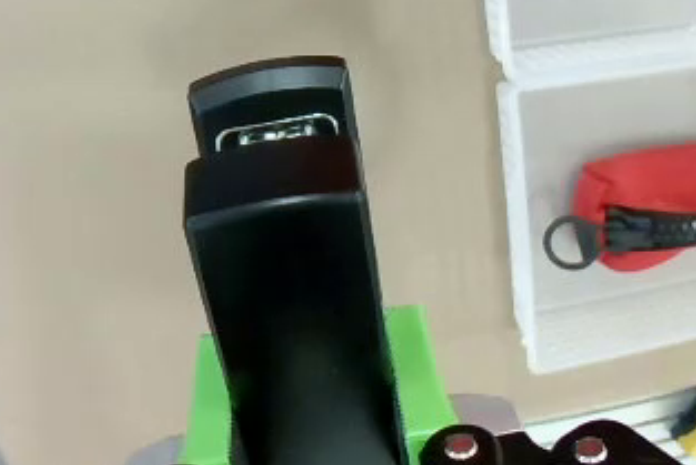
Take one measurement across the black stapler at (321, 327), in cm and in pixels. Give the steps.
True size ~ 2.6 cm
Endpoints: (214, 345), (383, 318)
Size in the image = sqrt((383 - 214)**2 + (345 - 318)**2) = 171 px
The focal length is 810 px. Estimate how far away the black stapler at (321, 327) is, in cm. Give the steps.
Distance = focal length * true size / size in the image = 810 * 2.6 / 171 = 12.3 cm
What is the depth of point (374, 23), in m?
0.564
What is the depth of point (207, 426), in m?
0.119
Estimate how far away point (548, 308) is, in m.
0.611
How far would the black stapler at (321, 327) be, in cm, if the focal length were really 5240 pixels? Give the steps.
Distance = focal length * true size / size in the image = 5240 * 2.6 / 171 = 79.7 cm
